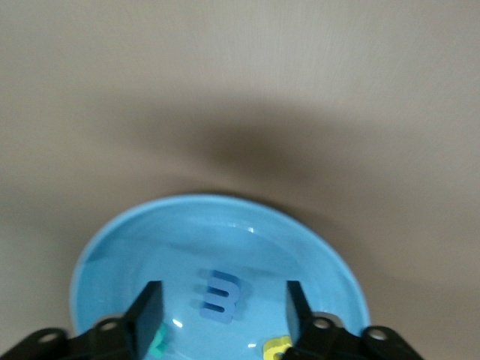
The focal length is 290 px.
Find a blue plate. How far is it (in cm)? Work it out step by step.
Position in the image: (223, 254)
Edges: (73, 277), (354, 277)
Apparent size = 354 - 73 = 281 px
Physical size ~ 17.8 cm
Depth = focal length * physical size / apparent size = 290 * 17.8 / 281 = 18.4 cm
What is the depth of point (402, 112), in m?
0.16
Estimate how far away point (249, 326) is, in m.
0.21
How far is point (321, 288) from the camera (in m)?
0.19
